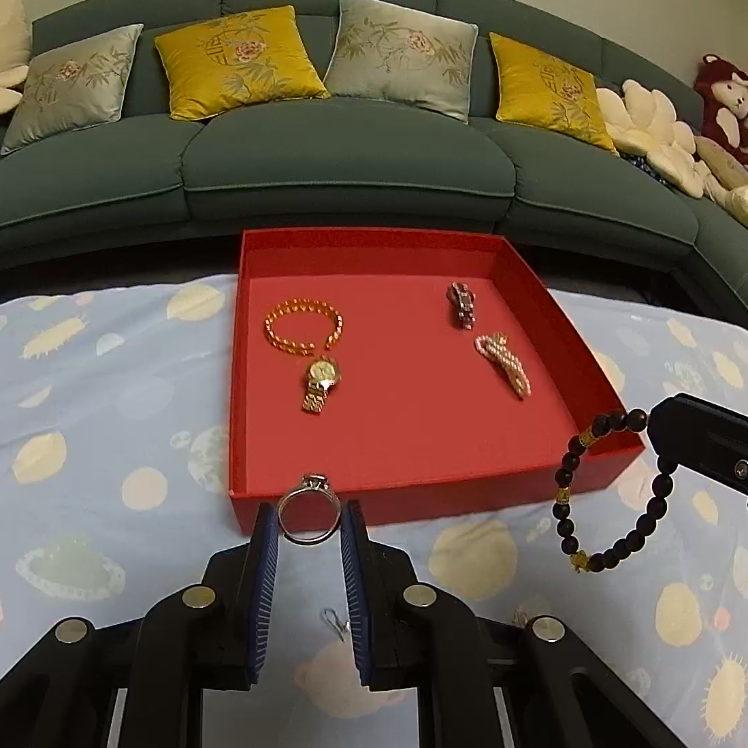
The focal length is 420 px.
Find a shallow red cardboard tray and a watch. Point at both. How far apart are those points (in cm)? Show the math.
Shallow red cardboard tray: at (421, 429), depth ≈ 26.6 cm
Watch: at (323, 374), depth ≈ 27.5 cm
Offset across the image ≈ 7.3 cm
Depth offset = 27.5 − 26.6 = 0.9 cm
Straight-line distance = √(offset across the image² + depth offset²) = √(7.3² + 0.9²) = 7.4 cm
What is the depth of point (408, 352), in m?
0.31
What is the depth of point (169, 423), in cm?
26.6
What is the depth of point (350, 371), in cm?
29.6
